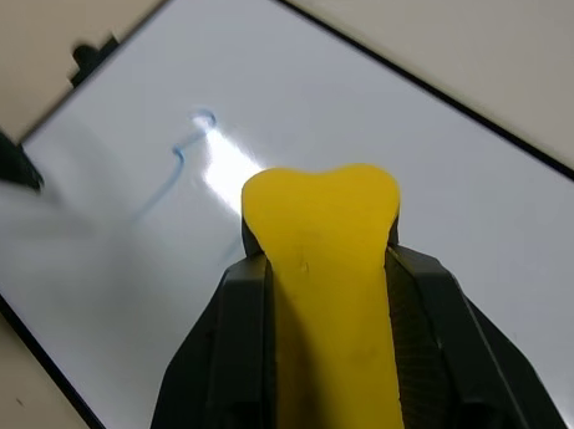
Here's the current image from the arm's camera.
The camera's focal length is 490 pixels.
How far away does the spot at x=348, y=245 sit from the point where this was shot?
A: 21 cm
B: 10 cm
B
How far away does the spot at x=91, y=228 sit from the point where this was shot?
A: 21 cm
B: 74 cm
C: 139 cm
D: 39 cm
A
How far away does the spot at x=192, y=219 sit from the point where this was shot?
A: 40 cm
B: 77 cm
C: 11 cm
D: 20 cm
D
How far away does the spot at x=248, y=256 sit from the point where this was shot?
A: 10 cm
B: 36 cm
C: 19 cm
A
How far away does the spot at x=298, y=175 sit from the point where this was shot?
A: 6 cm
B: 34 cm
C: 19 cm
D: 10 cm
D
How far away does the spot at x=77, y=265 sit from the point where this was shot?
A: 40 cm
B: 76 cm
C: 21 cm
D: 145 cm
C
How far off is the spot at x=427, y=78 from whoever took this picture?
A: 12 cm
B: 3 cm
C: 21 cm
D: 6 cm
C
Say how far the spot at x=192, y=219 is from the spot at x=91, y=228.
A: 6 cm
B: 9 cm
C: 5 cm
C
